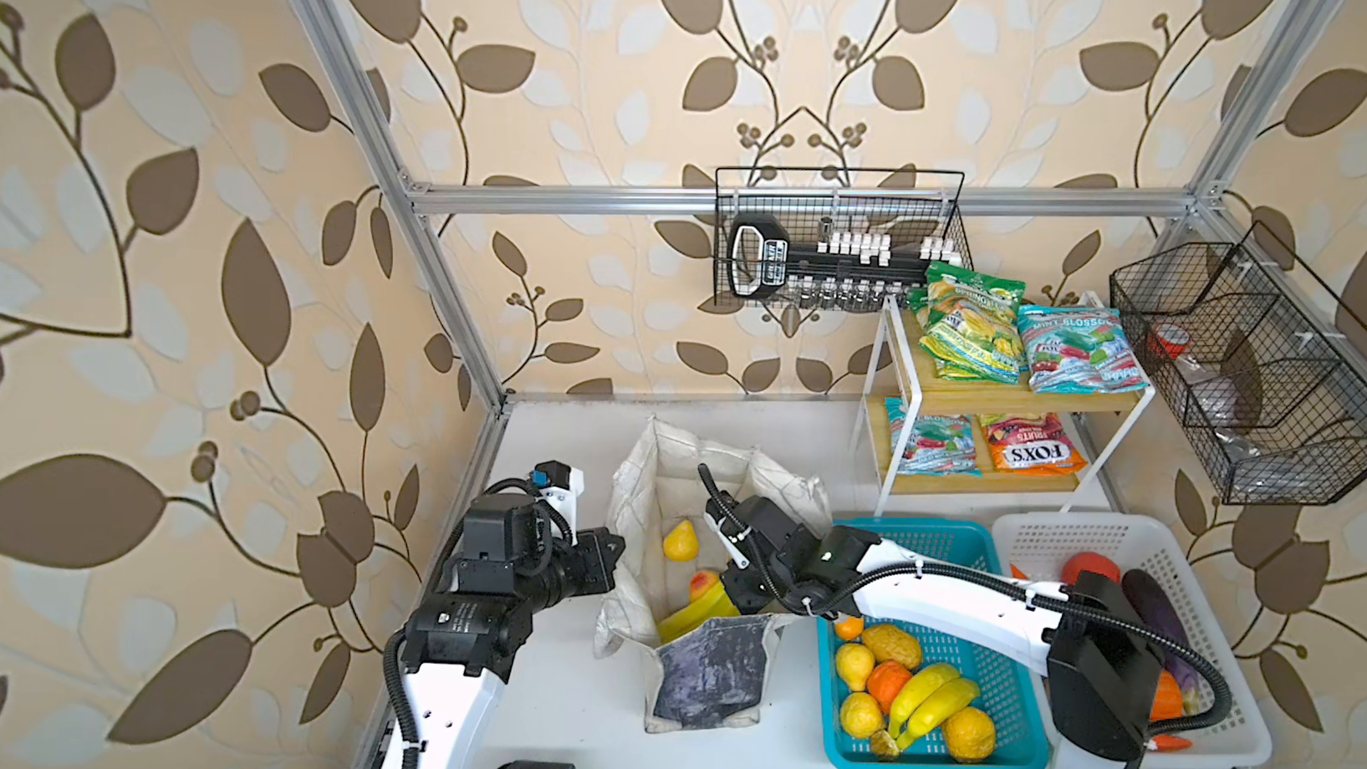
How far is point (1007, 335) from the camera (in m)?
0.780
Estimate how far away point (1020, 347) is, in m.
0.802
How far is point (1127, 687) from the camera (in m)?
0.480
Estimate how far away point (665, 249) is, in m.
1.013
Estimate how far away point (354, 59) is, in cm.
80.7
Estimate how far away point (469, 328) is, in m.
1.126
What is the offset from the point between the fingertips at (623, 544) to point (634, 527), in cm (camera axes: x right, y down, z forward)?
0.5, -1.6, 4.4
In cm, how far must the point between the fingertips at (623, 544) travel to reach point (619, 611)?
8.6
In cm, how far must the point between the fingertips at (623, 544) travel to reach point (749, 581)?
15.9
